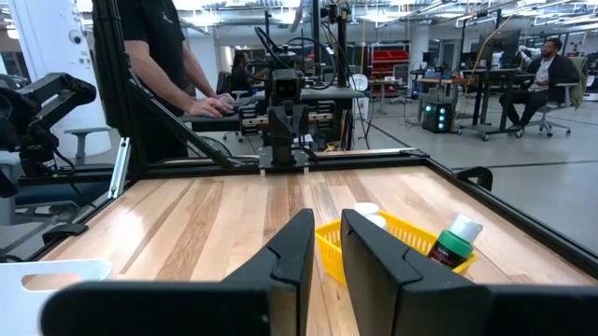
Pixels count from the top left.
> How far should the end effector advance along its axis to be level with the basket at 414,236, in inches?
8.9 inches
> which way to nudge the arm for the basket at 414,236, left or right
right
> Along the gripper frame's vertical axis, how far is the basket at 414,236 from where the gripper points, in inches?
6.1 inches down
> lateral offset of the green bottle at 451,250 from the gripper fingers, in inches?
5.6 inches to the right
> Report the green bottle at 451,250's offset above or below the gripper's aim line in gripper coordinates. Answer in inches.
5.1 inches down
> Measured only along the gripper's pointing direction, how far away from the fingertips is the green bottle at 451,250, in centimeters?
16.1 centimeters
